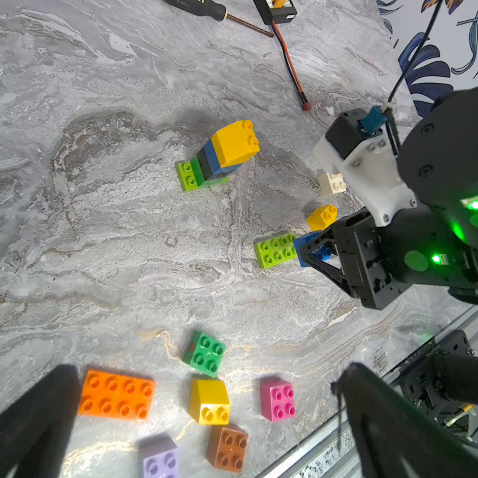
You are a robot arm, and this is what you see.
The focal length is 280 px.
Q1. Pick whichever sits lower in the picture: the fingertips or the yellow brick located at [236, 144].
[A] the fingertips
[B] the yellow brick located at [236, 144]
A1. [A]

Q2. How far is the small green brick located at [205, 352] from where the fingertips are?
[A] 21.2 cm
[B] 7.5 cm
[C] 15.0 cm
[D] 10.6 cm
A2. [A]

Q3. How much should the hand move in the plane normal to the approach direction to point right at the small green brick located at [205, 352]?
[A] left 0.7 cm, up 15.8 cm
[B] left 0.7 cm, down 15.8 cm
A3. [B]

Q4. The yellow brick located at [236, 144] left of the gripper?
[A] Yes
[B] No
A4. [B]

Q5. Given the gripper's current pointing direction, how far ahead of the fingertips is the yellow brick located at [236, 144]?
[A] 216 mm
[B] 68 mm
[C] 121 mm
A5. [A]

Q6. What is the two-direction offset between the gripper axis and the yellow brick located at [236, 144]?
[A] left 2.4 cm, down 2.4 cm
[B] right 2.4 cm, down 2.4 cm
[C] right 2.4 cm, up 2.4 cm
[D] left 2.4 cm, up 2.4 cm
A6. [C]

